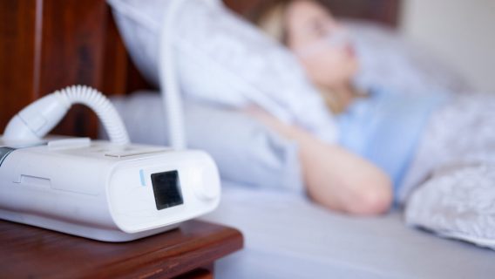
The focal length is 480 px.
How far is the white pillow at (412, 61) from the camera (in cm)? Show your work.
Endpoints: (342, 21), (471, 89)
Real size: about 44.2 cm
Size in pixels = sqrt((471 - 342)^2 + (89 - 21)^2) = 146 px
Distance = focal length * real size / size in pixels = 480 * 44.2 / 146 = 145.3 cm
